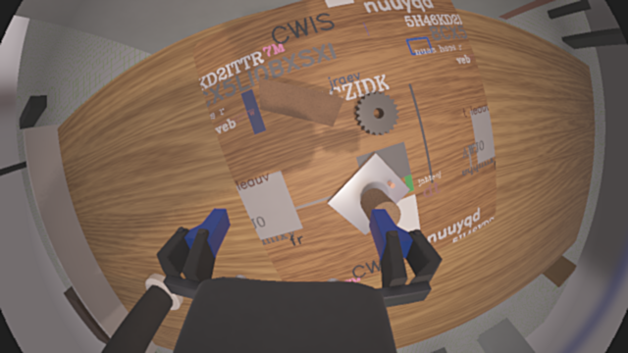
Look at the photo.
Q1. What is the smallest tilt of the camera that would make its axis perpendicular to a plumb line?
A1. ~76°.

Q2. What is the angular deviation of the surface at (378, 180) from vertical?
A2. ~90°.

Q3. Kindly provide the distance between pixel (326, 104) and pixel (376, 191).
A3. ~123 mm.

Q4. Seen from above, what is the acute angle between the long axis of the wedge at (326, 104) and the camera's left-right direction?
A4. ~14°.

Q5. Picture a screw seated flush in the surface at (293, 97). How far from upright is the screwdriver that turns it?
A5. ~52°.

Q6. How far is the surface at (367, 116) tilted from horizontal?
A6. ~0°.

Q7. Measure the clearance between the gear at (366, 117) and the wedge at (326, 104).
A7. ~20 mm.

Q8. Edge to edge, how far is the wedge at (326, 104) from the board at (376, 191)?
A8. ~62 mm.

